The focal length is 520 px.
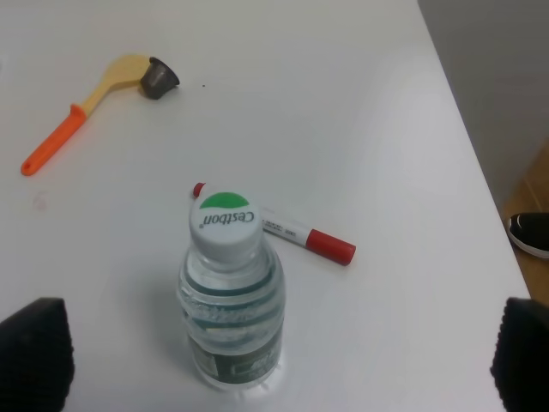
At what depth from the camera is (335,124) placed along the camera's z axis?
51.1 cm

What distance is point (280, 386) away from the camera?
362 millimetres

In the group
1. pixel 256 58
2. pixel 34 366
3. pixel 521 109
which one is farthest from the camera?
pixel 521 109

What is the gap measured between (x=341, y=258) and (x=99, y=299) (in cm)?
18.7

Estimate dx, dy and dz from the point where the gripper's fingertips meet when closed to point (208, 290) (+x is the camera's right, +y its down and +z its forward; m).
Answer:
(-0.035, 0.011, 0.131)

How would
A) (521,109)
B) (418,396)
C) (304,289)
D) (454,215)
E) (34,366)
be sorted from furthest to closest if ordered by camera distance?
(521,109)
(454,215)
(304,289)
(418,396)
(34,366)

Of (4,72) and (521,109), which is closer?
(4,72)

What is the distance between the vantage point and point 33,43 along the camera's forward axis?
1.842 feet

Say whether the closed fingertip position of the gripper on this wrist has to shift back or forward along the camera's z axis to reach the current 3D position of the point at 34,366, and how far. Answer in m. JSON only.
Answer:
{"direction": "back", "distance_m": 0.019}

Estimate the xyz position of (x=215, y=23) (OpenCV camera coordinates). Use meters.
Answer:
(-0.069, -0.207, 0.596)

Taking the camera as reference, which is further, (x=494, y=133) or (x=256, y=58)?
(x=494, y=133)

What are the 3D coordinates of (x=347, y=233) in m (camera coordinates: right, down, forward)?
(0.060, 0.022, 0.437)

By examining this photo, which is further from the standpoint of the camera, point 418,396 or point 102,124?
point 102,124

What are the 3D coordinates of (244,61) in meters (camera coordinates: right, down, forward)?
(-0.034, -0.155, 0.560)

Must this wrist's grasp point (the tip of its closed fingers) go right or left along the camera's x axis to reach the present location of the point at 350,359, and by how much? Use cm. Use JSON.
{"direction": "right", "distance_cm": 5.0}

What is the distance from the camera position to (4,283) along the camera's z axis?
0.399 m

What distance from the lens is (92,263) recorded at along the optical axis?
1.352 ft

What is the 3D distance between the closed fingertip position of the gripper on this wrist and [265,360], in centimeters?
20.8

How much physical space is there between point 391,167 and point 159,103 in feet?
0.766

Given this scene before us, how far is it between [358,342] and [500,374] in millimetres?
269

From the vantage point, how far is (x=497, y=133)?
3.506 ft

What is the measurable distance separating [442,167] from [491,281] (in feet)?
0.386

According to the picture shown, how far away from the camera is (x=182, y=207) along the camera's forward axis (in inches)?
17.56

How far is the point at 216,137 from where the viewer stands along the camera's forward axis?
0.494 m

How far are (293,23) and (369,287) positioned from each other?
33.8 cm

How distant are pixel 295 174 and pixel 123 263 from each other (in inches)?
6.58

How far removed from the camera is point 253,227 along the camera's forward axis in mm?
227
